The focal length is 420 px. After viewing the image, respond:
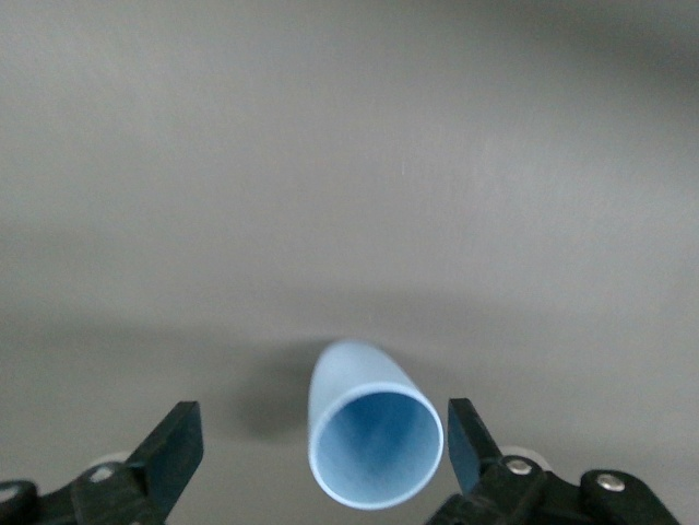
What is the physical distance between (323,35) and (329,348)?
9.03 inches

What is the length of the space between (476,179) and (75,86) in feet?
0.945

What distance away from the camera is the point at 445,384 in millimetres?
360

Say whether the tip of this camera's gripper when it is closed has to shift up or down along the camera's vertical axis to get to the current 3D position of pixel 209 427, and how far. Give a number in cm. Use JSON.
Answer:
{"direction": "down", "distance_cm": 6.4}

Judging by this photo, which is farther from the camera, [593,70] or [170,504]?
[593,70]

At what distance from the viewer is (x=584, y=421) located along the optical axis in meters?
0.390

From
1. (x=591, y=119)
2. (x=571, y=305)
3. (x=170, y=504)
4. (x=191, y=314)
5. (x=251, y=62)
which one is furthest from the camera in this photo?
(x=571, y=305)

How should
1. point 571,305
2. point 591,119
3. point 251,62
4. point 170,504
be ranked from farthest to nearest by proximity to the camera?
point 571,305
point 591,119
point 251,62
point 170,504

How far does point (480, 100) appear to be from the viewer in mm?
319

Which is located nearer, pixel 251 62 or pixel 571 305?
pixel 251 62

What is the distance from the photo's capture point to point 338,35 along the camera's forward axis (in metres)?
0.295

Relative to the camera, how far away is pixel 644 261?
1.208 feet

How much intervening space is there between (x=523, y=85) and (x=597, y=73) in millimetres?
63

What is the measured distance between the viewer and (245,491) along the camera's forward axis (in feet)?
1.141

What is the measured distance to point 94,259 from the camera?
29.6 centimetres

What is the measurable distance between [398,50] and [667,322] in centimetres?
33.8

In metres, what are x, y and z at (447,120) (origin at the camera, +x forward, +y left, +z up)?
(0.319, -0.071, 0.110)

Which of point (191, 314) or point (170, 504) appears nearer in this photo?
point (170, 504)

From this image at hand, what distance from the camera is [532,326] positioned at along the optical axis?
1.190 feet

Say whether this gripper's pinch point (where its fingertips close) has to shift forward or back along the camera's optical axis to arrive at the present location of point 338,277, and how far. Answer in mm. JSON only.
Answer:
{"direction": "forward", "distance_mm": 163}

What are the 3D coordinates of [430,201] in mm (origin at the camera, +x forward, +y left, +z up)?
(328, -60, 51)

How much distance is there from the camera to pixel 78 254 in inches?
11.55

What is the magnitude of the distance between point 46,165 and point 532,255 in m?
0.365

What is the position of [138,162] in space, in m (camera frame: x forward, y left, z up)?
(0.289, 0.148, 0.072)

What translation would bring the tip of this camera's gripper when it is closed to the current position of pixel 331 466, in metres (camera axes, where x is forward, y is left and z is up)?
(0.096, 0.003, -0.061)

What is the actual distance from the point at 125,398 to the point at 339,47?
0.302m

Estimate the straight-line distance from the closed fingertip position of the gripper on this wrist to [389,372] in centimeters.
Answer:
12.1
